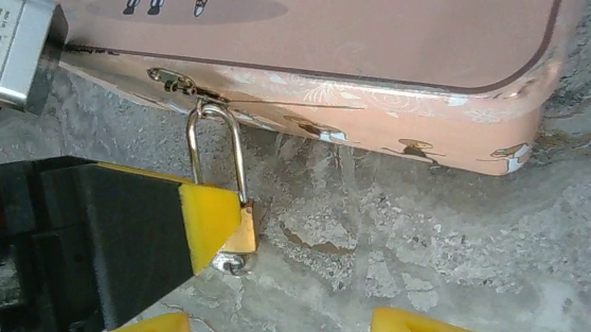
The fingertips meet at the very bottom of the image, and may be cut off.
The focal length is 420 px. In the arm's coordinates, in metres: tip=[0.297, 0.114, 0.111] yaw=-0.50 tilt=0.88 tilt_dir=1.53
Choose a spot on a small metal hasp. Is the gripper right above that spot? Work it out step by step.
Small metal hasp: at (174, 77)
Going straight down, the gripper lands at: (388, 319)
Error right in the image ≈ -0.050 m
Error up in the image ≈ 0.088 m
Image right, in the arm's axes = (cos(yaw), sin(yaw)) = (cos(-0.50), sin(-0.50)) = (0.878, -0.479)
Image up, in the arm's axes = (-sin(yaw), cos(yaw)) = (0.479, 0.878)
Move = error right * image right + error up * image up = -0.050 * (0.878, -0.479) + 0.088 * (0.479, 0.878) = (-0.002, 0.101) m
Target = tip + move = (0.297, 0.114) + (-0.002, 0.101) = (0.295, 0.215) m
Length of the move = sqrt((-0.002)^2 + 0.101^2) = 0.101 m
Lined up (within 0.02 m)? 0.101 >= 0.02, so no
